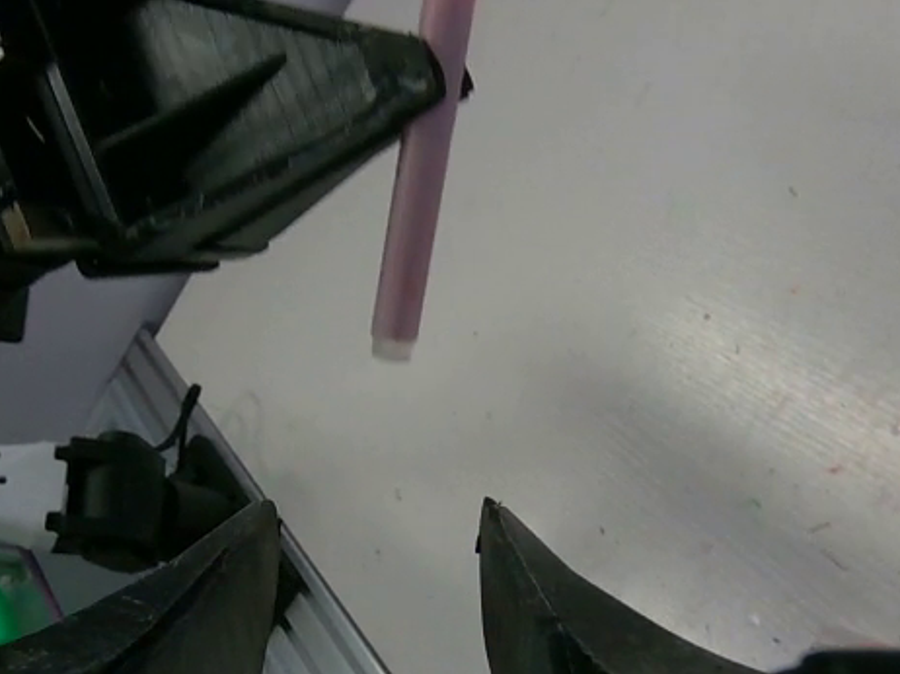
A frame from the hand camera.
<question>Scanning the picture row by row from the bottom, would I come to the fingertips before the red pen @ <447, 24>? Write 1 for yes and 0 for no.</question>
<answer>1</answer>
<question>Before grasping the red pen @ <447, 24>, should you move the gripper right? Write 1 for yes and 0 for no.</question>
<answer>1</answer>
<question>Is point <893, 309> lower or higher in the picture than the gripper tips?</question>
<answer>higher</answer>
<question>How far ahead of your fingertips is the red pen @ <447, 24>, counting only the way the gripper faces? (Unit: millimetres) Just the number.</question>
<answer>79</answer>
